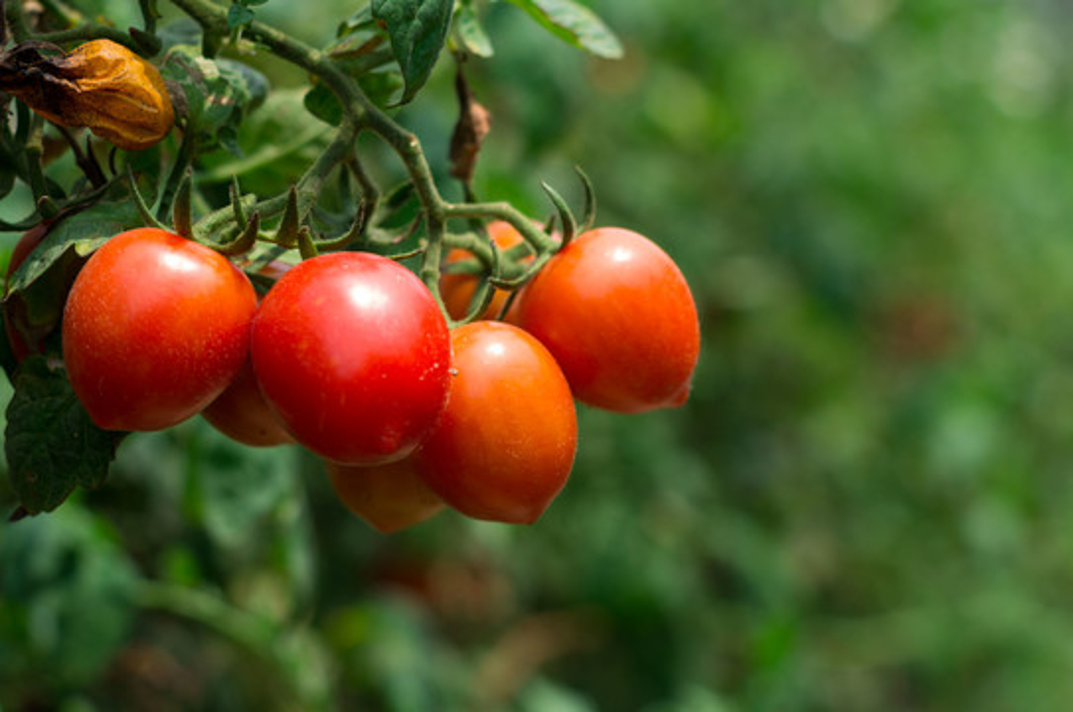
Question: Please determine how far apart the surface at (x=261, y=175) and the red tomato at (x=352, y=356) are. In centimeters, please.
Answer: approx 14.4 cm

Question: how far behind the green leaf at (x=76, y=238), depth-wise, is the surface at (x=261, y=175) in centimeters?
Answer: The gap is 11.8 cm.

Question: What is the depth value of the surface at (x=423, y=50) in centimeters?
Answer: About 43.3 cm from the camera.

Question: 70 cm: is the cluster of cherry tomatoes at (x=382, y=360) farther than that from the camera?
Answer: nope

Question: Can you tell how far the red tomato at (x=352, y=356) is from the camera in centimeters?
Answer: It's roughly 40.1 cm from the lens.

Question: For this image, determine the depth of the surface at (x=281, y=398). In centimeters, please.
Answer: It's about 40.3 cm away.

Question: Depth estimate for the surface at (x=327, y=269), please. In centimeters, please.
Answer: About 40.5 cm from the camera.

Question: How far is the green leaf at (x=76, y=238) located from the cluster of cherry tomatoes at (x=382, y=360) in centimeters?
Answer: I get 7.2 cm.

